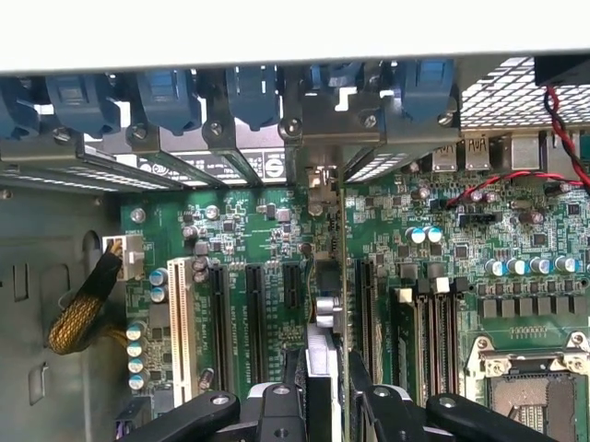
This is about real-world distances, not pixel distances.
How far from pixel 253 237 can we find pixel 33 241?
0.103 m

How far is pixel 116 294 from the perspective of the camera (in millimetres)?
206

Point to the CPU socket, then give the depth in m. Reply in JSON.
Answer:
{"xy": [536, 387], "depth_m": 0.208}

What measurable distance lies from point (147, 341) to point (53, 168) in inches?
5.01

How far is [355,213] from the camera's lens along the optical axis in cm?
20.8

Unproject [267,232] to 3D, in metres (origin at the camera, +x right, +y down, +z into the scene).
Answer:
(-0.015, 0.004, 0.207)

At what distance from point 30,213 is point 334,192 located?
0.140 meters

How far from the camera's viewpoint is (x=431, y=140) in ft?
0.323

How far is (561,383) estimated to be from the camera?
0.208 meters

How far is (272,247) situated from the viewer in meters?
0.207

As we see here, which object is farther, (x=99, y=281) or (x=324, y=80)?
(x=99, y=281)

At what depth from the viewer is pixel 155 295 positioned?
19.9 cm

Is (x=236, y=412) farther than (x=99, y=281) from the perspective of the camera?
No

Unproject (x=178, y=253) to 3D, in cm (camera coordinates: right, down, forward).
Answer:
(-6.6, 1.6, 20.7)

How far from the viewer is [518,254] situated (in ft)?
0.687

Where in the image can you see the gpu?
(324,318)

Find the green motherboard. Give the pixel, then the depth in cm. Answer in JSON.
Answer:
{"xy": [250, 231], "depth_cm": 20.7}

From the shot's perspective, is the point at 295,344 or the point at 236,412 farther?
the point at 295,344

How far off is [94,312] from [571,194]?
10.04 inches

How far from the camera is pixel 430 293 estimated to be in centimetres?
19.8
